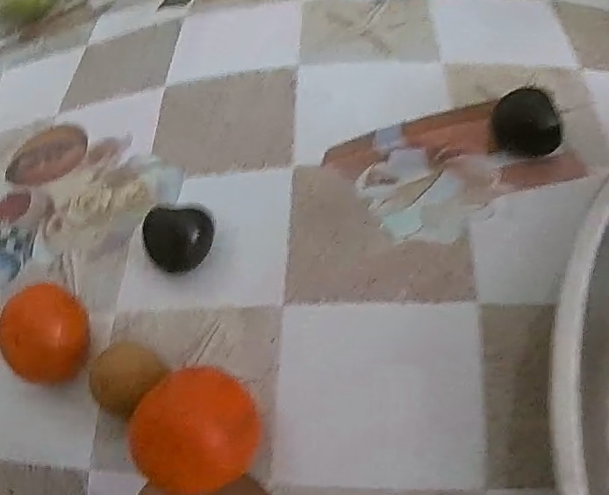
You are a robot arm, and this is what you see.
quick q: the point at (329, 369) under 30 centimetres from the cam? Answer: Yep
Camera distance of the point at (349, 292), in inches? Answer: 7.2 inches
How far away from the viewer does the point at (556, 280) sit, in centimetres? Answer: 17.4 centimetres
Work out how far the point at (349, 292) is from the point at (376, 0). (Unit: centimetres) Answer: 17.7 centimetres
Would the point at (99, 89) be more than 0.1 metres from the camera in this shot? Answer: Yep
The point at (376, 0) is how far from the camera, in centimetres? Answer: 27.1 centimetres
